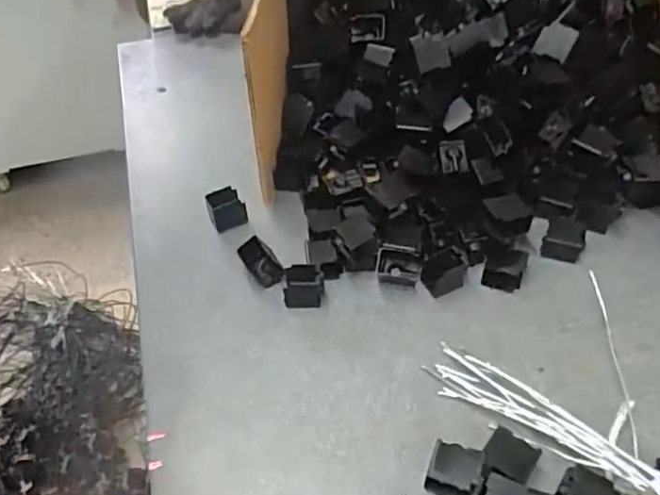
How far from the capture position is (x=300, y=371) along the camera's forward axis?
56.0 cm

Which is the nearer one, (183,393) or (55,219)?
(183,393)

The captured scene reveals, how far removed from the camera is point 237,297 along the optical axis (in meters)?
0.622

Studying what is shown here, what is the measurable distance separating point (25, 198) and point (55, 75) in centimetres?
50.5

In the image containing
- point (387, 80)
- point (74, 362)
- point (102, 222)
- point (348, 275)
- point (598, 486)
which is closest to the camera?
point (598, 486)

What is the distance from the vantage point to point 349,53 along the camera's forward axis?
2.452 ft

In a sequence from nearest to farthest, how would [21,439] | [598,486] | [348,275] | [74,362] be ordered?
[598,486] → [348,275] → [21,439] → [74,362]

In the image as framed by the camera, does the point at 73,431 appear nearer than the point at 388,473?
No

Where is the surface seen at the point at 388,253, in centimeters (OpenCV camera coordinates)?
(5.8, 0.7, 61.4)

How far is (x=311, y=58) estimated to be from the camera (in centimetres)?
75.6

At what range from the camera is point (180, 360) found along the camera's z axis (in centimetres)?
57.1

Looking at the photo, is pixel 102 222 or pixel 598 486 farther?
pixel 102 222

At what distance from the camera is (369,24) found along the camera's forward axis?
2.459 feet

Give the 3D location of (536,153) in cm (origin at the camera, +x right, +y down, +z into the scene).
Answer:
(21.5, -9.7, 65.9)

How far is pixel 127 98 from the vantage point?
0.881m

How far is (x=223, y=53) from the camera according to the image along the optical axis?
95.9cm

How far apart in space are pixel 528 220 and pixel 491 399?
0.186m

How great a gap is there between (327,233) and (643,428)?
336 mm

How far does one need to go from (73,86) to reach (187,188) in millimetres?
1087

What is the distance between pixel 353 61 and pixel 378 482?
0.486 meters

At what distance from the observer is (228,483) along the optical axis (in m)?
0.491

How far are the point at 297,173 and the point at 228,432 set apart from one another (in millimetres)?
324

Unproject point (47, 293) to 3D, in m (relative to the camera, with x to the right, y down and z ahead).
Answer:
(-0.751, 0.124, 1.583)
